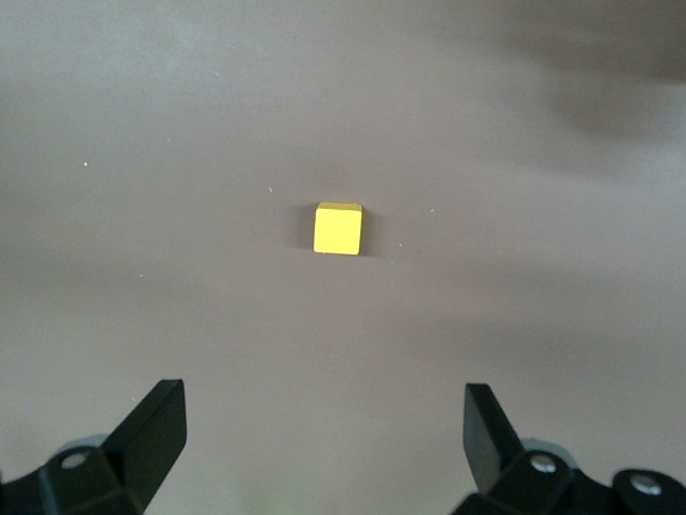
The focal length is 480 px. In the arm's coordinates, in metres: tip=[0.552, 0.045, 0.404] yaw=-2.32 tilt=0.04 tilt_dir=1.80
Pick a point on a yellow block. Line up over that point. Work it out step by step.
Yellow block: at (337, 223)
Going straight down, the gripper lands at: (355, 227)
Offset right in the picture ≈ -0.020 m
Offset up in the picture ≈ 0.004 m
Picture right, in the arm's axes = (cos(yaw), sin(yaw)) = (cos(-2.32), sin(-2.32)) = (-0.681, -0.732)
Picture up, in the arm's axes = (-sin(yaw), cos(yaw)) = (0.732, -0.681)
Move = offset right × picture right + offset up × picture up = -0.020 × (-0.681, -0.732) + 0.004 × (0.732, -0.681) = (0.017, 0.012) m
Target = tip + move = (0.552, 0.045) + (0.017, 0.012) = (0.569, 0.057) m
Length of the move = √(0.017² + 0.012²) = 0.021 m
Lined up before the move (within 0.02 m)? 0.021 ≥ 0.02, so no
